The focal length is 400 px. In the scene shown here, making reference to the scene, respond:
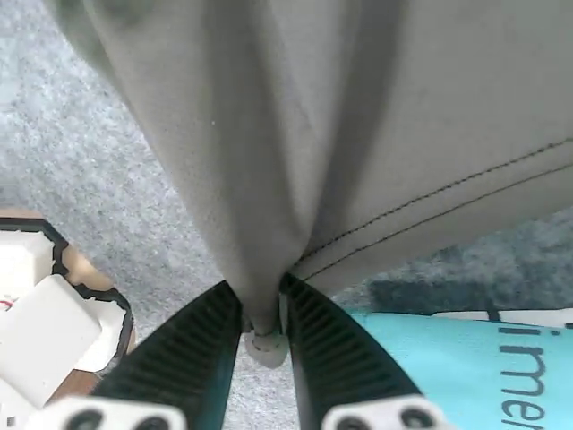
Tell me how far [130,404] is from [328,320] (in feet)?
0.170

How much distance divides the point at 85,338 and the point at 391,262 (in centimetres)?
17.0

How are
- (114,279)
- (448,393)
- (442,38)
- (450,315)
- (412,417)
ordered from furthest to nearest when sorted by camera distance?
(114,279)
(450,315)
(448,393)
(442,38)
(412,417)

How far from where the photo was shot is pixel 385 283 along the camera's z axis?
183 mm

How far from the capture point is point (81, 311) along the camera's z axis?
0.218 meters

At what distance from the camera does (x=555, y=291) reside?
0.536 feet

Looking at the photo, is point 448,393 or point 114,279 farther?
point 114,279

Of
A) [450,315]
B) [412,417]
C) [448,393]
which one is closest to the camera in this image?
[412,417]

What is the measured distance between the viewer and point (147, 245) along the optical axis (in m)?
0.208

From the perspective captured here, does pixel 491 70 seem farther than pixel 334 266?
No

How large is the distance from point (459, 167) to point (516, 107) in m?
0.024

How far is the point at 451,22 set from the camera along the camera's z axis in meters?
0.115

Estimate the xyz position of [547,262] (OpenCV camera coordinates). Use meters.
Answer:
(0.098, 0.018, 0.158)

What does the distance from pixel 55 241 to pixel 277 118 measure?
161mm

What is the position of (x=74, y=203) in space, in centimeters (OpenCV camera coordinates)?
(-11.1, -0.6, 20.5)

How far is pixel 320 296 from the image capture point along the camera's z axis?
12.0cm

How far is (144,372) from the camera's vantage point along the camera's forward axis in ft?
0.278

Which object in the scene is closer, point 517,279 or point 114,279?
point 517,279

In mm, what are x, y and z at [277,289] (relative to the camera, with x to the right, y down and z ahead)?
(-6, 25, 133)

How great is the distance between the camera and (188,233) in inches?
7.76

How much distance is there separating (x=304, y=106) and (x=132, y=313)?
174 mm

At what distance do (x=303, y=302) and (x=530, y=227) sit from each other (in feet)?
0.310

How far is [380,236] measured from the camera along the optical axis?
0.489 ft
